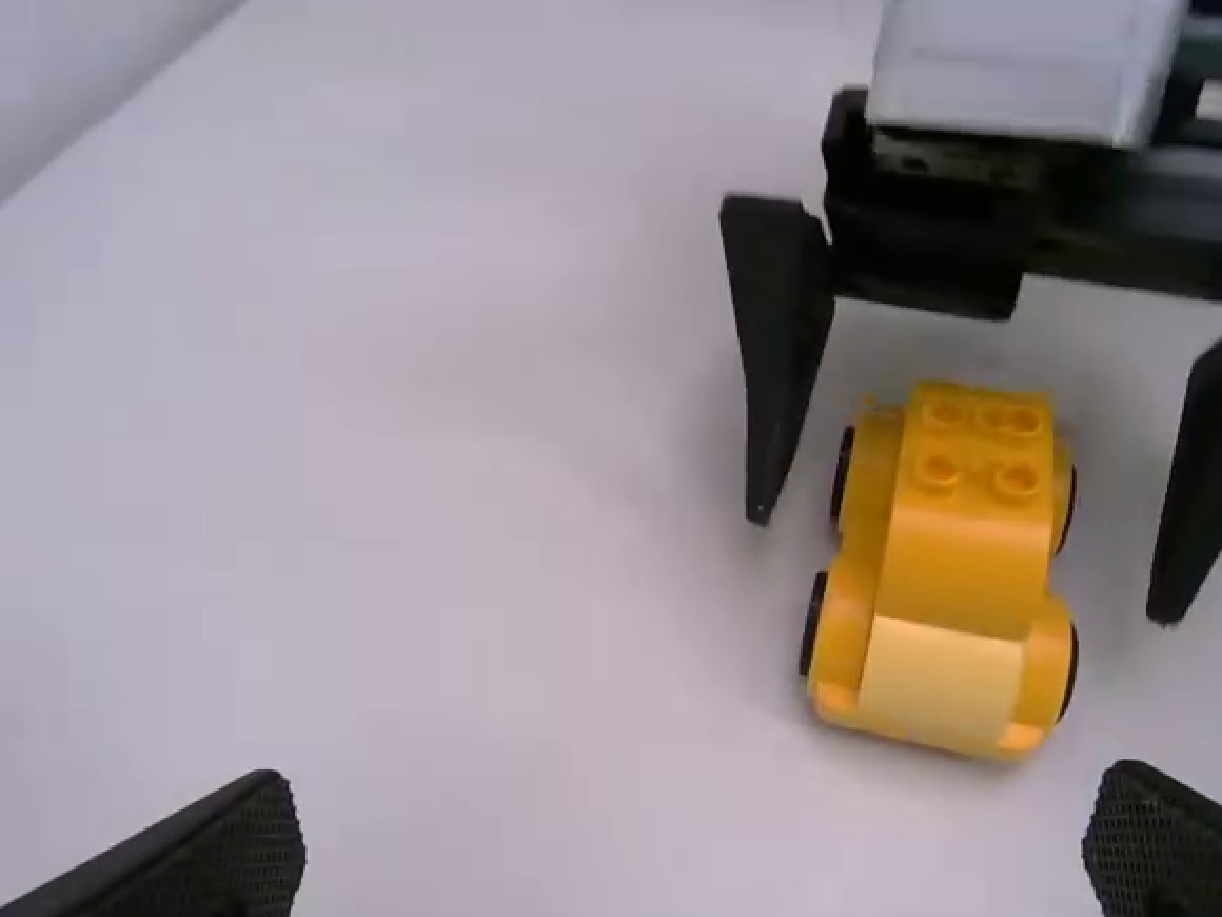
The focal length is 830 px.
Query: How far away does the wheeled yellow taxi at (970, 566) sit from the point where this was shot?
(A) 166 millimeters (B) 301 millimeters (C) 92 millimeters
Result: (A)
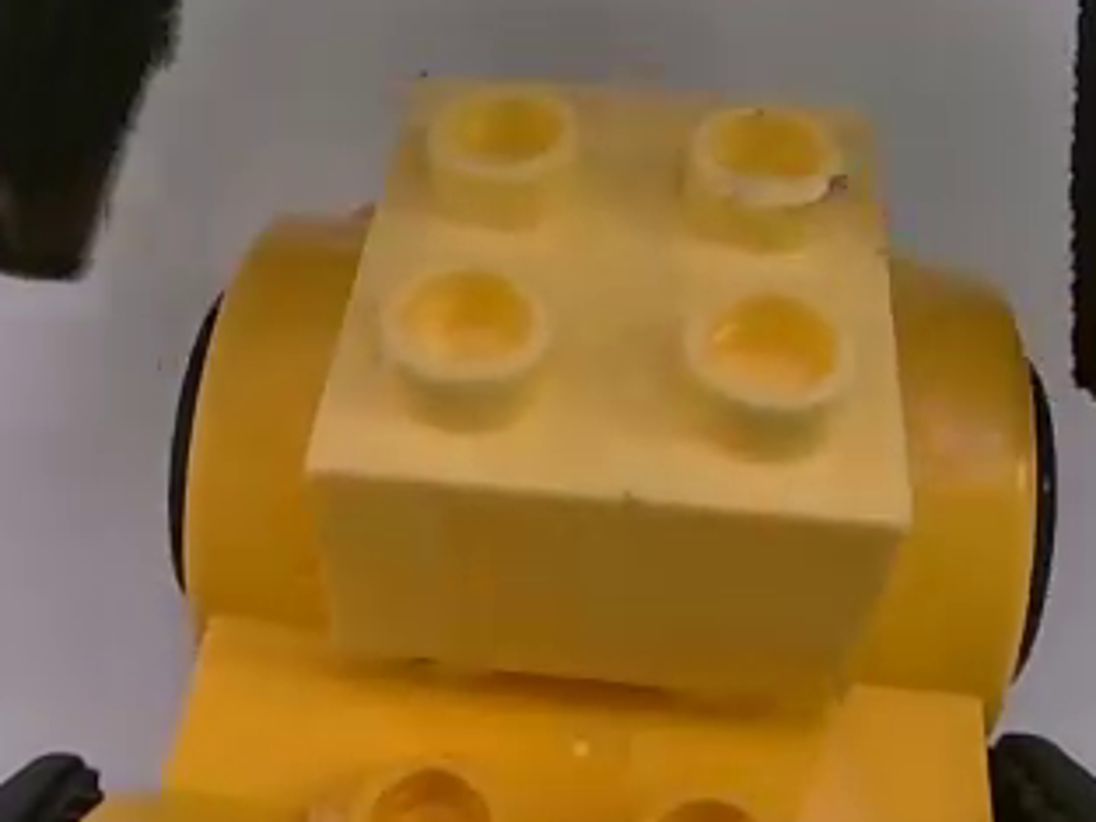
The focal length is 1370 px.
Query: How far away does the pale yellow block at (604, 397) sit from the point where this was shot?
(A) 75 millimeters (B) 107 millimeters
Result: (A)
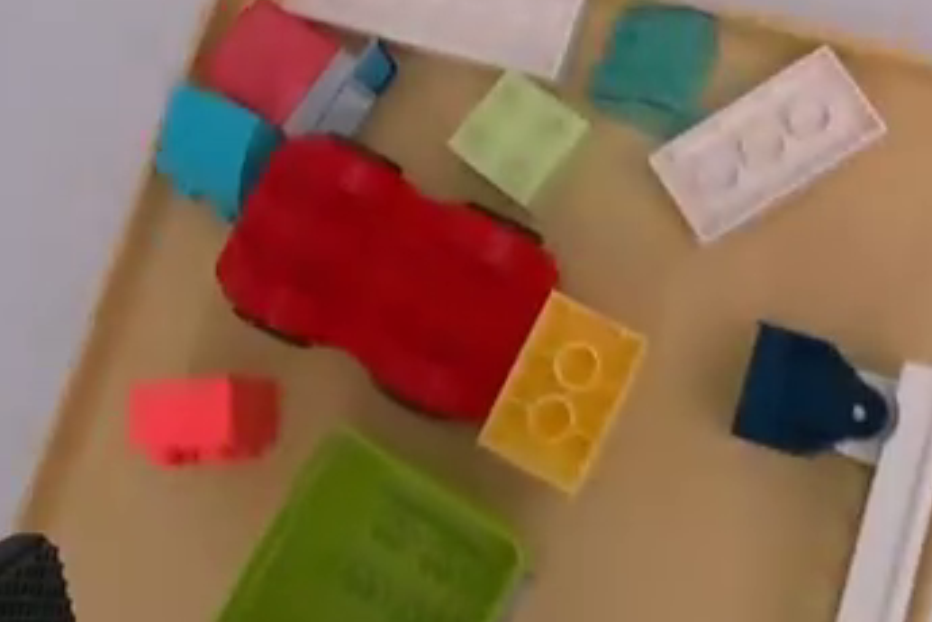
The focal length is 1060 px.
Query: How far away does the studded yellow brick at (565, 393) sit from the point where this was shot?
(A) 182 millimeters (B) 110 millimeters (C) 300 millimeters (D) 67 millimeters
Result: (C)
